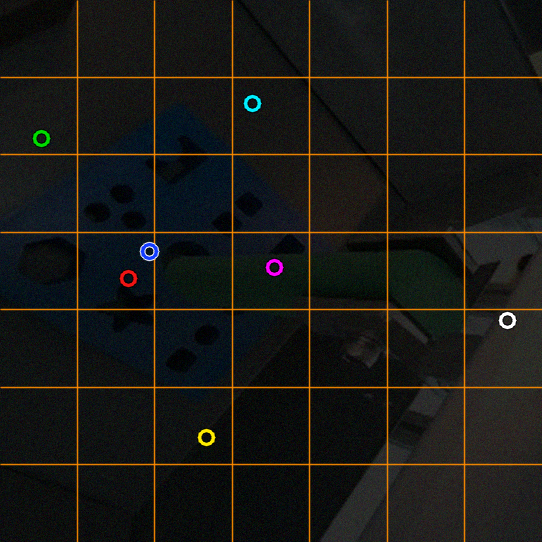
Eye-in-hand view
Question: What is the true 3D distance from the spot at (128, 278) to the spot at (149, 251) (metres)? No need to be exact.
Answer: 0.03 m

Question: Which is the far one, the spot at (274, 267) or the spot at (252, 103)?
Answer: The spot at (252, 103)

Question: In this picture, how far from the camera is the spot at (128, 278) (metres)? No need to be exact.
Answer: 0.32 m

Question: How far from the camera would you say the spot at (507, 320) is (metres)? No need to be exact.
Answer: 0.08 m

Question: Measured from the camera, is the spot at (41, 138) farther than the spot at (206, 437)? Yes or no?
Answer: No

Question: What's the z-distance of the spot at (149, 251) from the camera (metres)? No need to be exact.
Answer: 0.33 m

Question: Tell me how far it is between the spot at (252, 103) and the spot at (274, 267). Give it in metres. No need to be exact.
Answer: 0.36 m

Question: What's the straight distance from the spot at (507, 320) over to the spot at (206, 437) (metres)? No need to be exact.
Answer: 0.40 m

